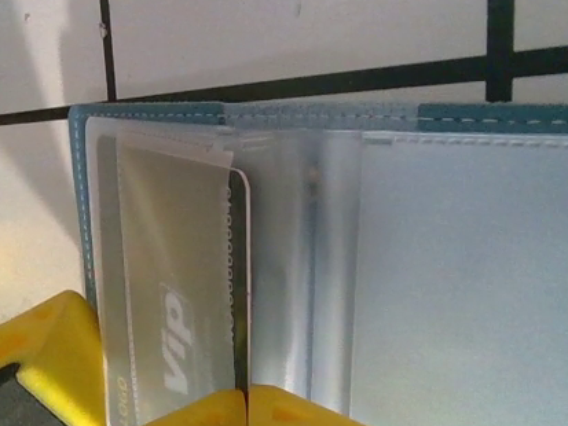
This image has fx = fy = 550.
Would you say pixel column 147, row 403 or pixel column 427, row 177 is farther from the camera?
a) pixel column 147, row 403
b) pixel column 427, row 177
a
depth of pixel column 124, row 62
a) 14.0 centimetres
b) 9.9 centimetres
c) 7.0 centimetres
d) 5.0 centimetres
a
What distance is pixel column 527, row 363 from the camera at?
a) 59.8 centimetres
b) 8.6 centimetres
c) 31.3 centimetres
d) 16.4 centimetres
b
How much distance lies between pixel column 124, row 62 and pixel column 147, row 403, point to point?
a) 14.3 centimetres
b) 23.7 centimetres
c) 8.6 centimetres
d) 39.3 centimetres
c
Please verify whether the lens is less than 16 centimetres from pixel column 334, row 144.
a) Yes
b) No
a
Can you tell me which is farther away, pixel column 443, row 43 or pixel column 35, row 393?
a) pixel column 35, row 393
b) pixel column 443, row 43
a
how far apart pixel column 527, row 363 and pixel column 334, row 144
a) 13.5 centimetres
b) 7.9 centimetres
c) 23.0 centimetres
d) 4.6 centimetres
d
